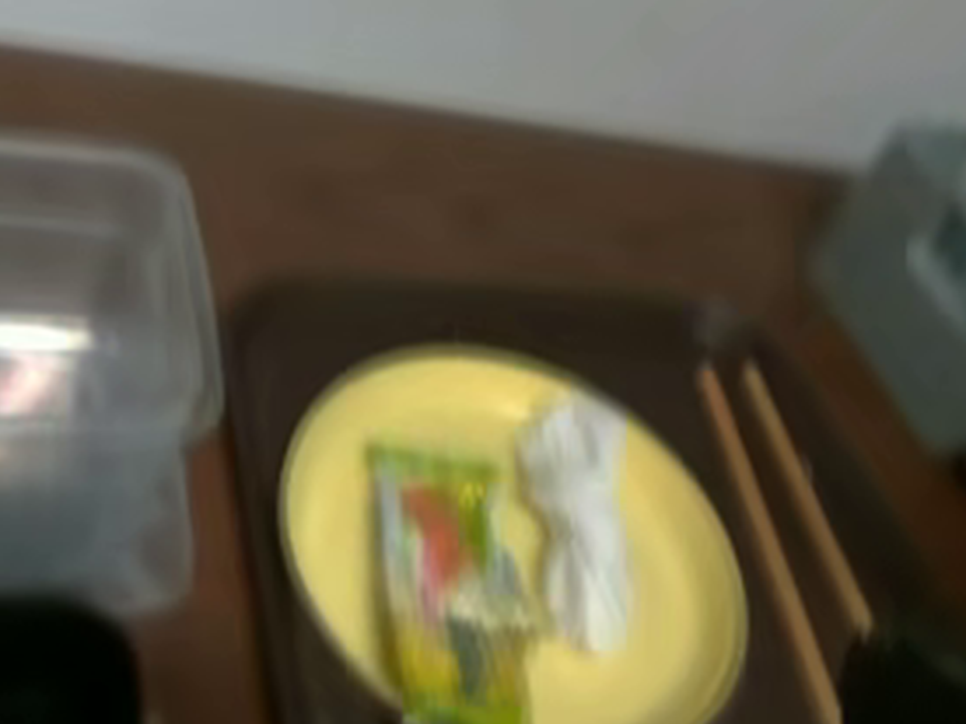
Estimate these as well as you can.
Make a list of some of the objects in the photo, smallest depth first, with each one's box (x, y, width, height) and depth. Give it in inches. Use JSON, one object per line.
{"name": "white cloth", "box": [518, 399, 116, 255], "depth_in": 18.8}
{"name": "wooden chopstick", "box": [742, 360, 130, 277], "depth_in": 21.3}

